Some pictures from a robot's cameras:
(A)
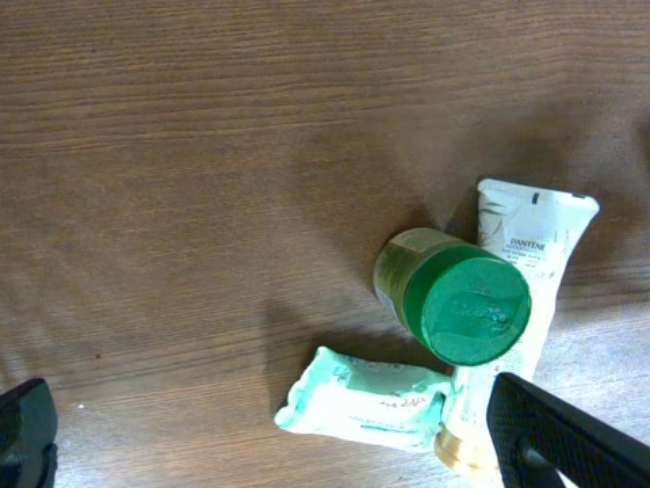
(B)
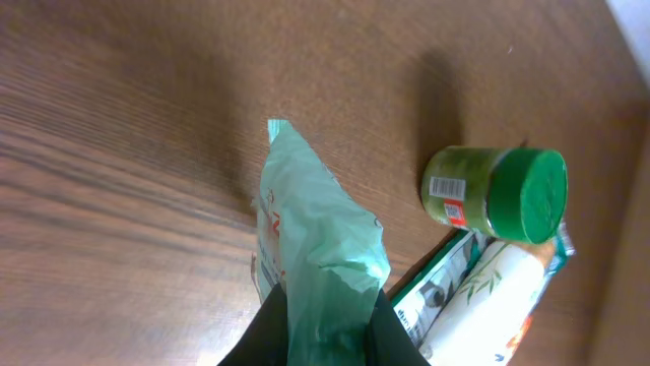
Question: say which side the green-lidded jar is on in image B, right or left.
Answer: right

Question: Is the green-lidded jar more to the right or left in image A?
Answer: right

